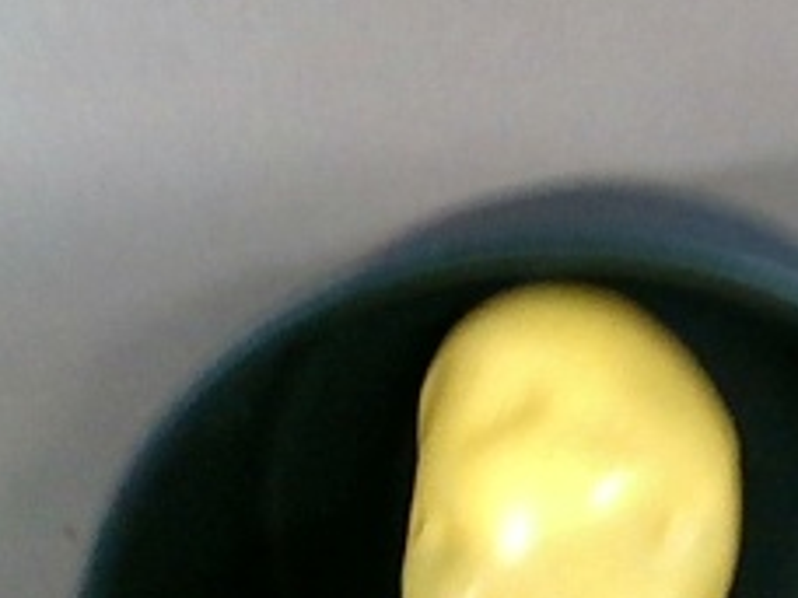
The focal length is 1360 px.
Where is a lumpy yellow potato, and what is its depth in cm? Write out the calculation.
Position in the image: (568, 564)
Endpoints: (413, 512), (736, 545)
Size in pixels = √((736 - 413)² + (545 - 512)²) = 325 px
Real size ≈ 6.0 cm
Distance from the camera = focal length · real size / size in pixels = 1360 · 6.0 / 325 = 25.1 cm
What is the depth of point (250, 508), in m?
0.28
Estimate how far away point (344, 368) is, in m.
0.29
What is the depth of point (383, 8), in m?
0.29
